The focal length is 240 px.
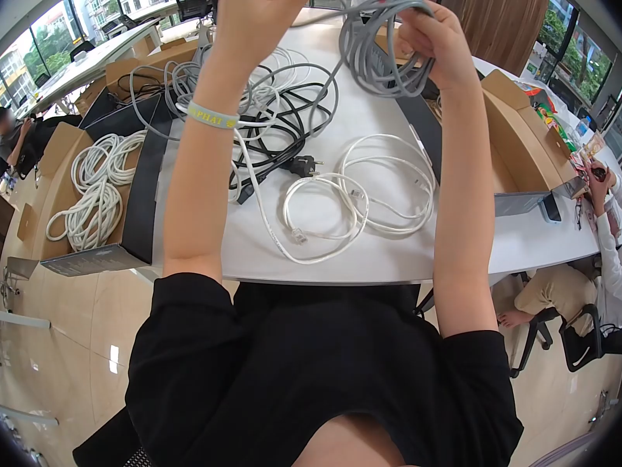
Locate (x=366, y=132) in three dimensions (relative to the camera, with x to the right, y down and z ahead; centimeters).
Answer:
(10.4, -18.5, 40.6)

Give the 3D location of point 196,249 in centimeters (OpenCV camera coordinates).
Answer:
(-12.1, 1.9, 23.5)

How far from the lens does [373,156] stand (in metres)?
0.38

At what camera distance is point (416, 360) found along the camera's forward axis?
0.666ft

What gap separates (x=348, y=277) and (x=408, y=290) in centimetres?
14.9

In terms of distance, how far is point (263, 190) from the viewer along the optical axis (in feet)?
1.13

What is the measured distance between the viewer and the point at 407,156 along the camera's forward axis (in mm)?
380

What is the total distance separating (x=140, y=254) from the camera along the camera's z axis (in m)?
0.27

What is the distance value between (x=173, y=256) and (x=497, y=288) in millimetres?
1360

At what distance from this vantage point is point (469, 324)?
20.1 centimetres

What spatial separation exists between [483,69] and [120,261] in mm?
898

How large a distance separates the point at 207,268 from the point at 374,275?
0.659 ft

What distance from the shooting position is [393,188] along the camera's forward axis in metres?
0.36

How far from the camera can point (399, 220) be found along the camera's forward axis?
13.04 inches

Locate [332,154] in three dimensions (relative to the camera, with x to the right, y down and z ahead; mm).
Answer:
(36, -131, 381)

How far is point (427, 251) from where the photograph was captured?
31.2 cm
